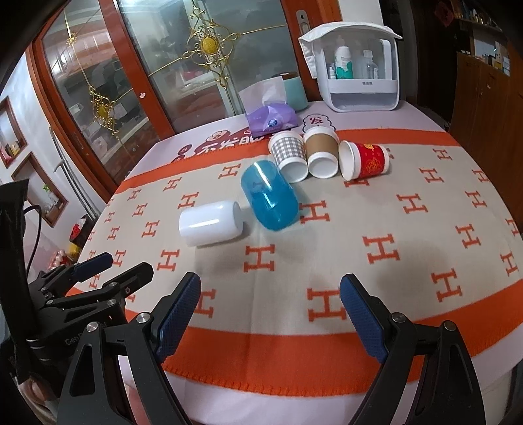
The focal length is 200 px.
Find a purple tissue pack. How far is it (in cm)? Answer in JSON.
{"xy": [271, 118], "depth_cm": 49.9}
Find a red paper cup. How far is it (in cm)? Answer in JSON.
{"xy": [363, 161], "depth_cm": 29.6}
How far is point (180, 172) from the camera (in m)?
0.521
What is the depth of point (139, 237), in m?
0.392
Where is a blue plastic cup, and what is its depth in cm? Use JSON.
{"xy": [270, 200], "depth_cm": 28.3}
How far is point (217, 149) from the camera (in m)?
0.543
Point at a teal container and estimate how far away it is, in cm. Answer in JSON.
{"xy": [295, 92], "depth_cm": 54.3}
